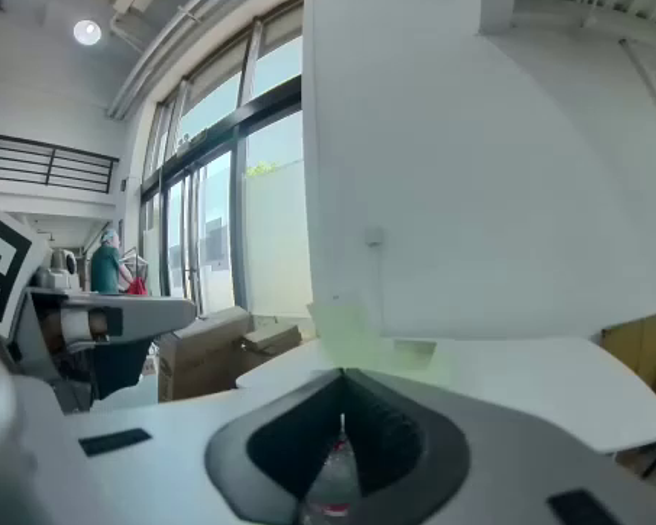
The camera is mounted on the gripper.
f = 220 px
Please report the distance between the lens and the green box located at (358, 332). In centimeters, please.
76.0 cm.
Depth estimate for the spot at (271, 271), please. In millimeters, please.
1822 mm.
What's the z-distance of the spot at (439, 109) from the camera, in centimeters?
88.8 cm.
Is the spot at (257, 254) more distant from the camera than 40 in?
Yes.
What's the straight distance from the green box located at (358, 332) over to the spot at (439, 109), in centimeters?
114.0 cm.
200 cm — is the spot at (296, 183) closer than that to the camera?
Yes.
